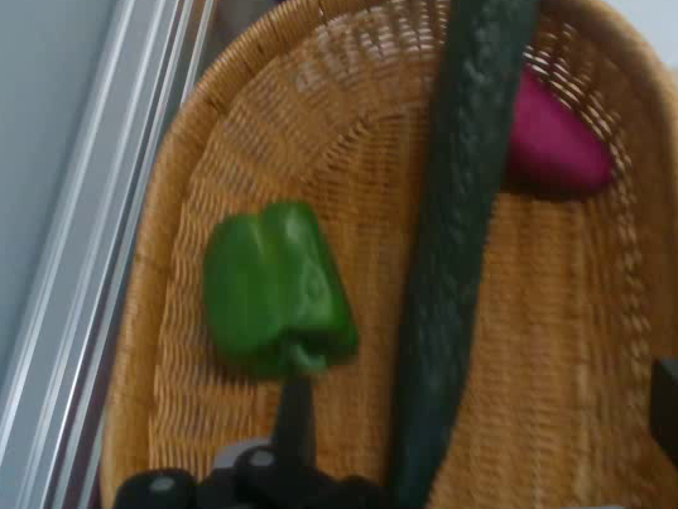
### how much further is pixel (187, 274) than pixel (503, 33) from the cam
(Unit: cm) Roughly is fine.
6

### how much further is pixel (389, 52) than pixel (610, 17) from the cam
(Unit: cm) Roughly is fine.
8

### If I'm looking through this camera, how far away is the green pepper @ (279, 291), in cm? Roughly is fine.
36

